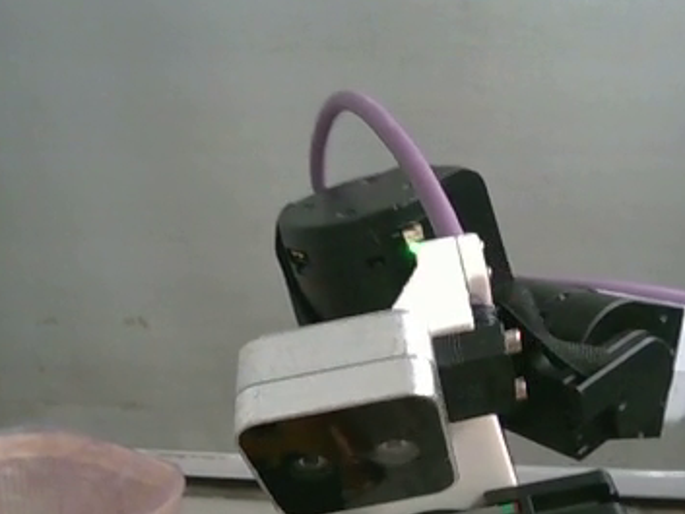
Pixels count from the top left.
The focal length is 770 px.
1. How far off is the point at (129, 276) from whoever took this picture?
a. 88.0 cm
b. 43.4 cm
a. 88.0 cm
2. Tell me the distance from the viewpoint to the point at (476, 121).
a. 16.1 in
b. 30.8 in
b. 30.8 in
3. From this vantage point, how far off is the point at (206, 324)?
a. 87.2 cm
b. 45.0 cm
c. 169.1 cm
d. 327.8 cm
a. 87.2 cm
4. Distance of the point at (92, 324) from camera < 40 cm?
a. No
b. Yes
a. No
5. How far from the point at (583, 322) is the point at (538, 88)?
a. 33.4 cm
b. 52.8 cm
b. 52.8 cm
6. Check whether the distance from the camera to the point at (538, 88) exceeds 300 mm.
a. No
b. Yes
b. Yes
